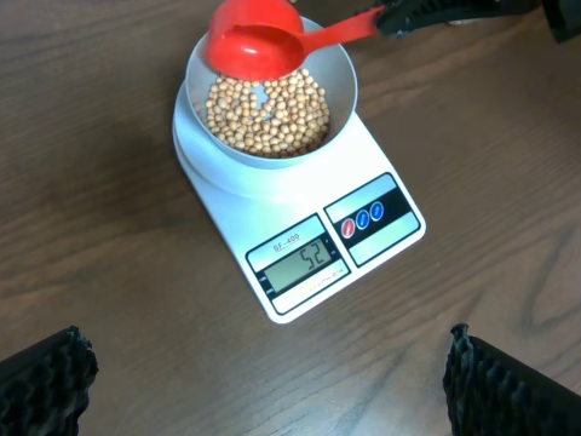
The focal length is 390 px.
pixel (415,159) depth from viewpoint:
0.36 meters.
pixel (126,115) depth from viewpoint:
0.34 meters.
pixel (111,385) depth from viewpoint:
0.28 meters.
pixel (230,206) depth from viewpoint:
0.31 meters.
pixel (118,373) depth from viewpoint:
0.28 meters.
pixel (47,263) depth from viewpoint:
0.29 meters.
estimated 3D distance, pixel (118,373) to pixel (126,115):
0.21 meters.
